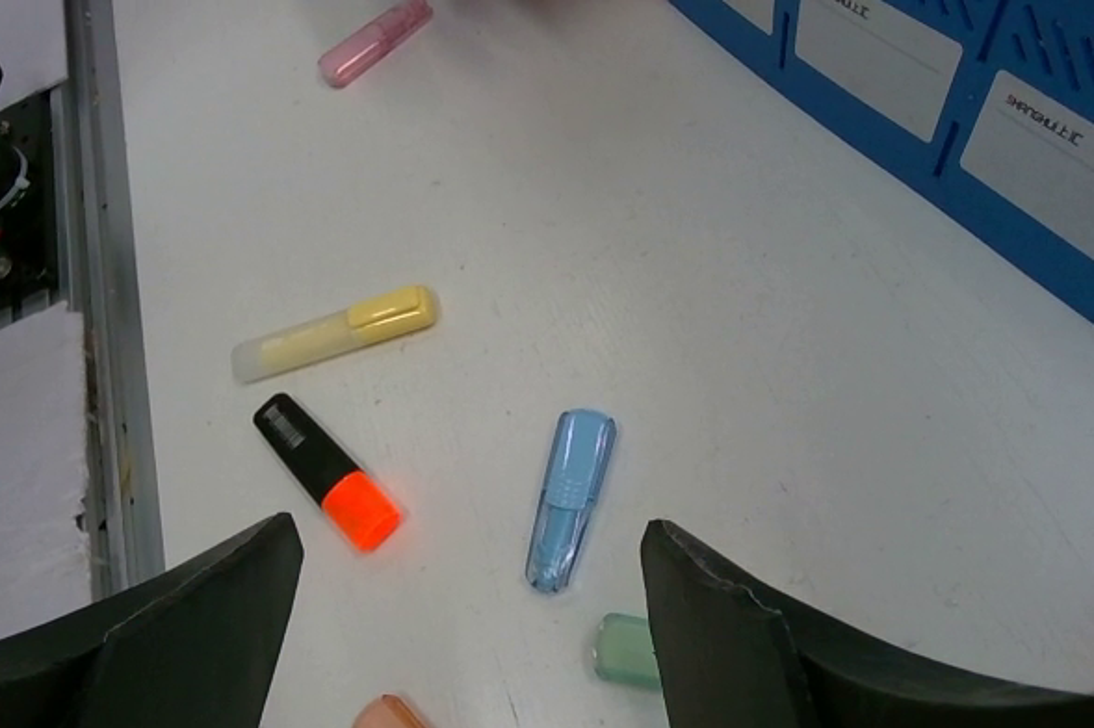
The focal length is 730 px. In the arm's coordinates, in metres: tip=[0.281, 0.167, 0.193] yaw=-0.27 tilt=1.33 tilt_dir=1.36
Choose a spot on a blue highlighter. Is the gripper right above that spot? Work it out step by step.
Blue highlighter: pixel (584, 437)
Where the gripper would land: (580, 669)
Gap right in the image ≈ 0.007 m
Gap up in the image ≈ 0.101 m
Image right, in the arm's axes = (cos(yaw), sin(yaw)) = (cos(-0.27), sin(-0.27)) = (0.964, -0.267)
Image up, in the arm's axes = (-sin(yaw), cos(yaw)) = (0.267, 0.964)
Move = gap right × image right + gap up × image up = 0.007 × (0.964, -0.267) + 0.101 × (0.267, 0.964) = (0.034, 0.095) m
Target = tip + move = (0.281, 0.167) + (0.034, 0.095) = (0.315, 0.262) m
Length of the move = √(0.034² + 0.095²) = 0.101 m
Lined up (within 0.02 m)? 0.101 ≥ 0.02, so no
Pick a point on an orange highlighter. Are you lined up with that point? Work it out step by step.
Orange highlighter: pixel (316, 459)
Where the gripper would land: (580, 669)
Gap right in the image ≈ -0.126 m
Gap up in the image ≈ 0.103 m
Image right, in the arm's axes = (cos(yaw), sin(yaw)) = (cos(-0.27), sin(-0.27)) = (0.964, -0.267)
Image up, in the arm's axes = (-sin(yaw), cos(yaw)) = (0.267, 0.964)
Move = gap right × image right + gap up × image up = -0.126 × (0.964, -0.267) + 0.103 × (0.267, 0.964) = (-0.094, 0.133) m
Target = tip + move = (0.281, 0.167) + (-0.094, 0.133) = (0.187, 0.300) m
Length of the move = √((-0.094)² + 0.133²) = 0.163 m
Lined up (within 0.02 m)? 0.163 ≥ 0.02, so no
